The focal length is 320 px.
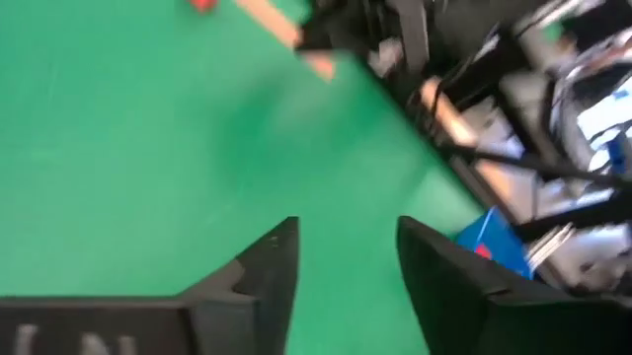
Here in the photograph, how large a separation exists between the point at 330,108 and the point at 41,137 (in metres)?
0.308

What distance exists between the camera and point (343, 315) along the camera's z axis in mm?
323

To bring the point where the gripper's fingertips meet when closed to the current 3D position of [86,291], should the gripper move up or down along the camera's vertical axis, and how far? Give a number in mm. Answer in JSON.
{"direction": "down", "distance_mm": 55}

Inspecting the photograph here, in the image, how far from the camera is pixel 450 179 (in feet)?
1.844

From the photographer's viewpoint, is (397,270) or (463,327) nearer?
(463,327)

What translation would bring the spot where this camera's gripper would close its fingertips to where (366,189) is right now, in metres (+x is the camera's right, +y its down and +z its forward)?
(0.052, -0.007, 0.308)

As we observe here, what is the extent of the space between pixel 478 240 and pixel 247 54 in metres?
0.384

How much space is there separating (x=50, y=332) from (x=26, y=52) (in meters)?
0.305

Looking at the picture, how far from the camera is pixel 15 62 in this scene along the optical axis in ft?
0.773

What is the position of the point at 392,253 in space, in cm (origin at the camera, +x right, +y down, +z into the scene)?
(9.2, 9.2, 40.1)

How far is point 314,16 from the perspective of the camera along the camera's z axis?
0.329 metres

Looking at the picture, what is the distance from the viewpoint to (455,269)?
6.8 centimetres

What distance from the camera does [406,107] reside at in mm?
546

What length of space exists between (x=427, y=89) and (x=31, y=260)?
1.855 feet

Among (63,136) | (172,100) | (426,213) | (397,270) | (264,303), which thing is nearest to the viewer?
(264,303)

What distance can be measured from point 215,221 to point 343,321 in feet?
0.529

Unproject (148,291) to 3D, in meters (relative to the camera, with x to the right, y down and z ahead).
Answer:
(-0.124, 0.081, 0.231)

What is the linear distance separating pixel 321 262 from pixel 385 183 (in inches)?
6.61

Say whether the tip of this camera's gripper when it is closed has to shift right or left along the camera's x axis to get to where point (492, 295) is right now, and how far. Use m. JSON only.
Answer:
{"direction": "right", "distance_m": 0.022}

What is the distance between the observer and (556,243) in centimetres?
54.6

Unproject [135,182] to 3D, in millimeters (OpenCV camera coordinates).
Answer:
(-146, 2, 254)

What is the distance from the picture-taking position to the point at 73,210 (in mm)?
223

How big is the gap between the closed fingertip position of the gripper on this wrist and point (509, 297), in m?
0.058

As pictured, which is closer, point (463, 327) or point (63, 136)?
point (463, 327)

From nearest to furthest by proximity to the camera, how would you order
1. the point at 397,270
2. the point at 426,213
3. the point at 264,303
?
the point at 264,303, the point at 397,270, the point at 426,213

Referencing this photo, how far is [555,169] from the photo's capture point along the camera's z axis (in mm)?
500

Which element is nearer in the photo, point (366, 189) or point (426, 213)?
point (366, 189)
